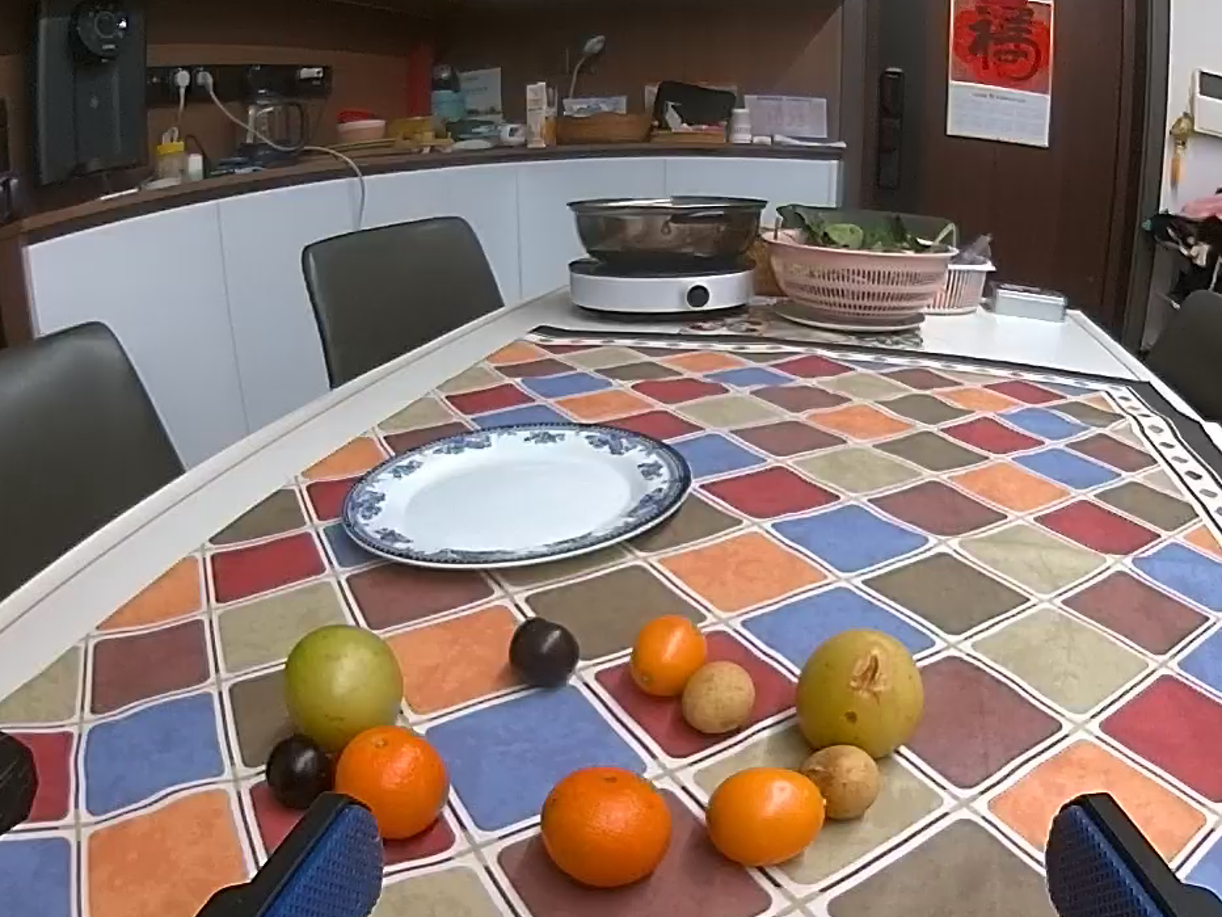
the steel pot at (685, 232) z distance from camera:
902 millimeters
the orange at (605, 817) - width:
39 millimeters
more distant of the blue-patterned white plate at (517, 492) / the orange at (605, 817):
The blue-patterned white plate
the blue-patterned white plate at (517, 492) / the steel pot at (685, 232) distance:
538 millimeters
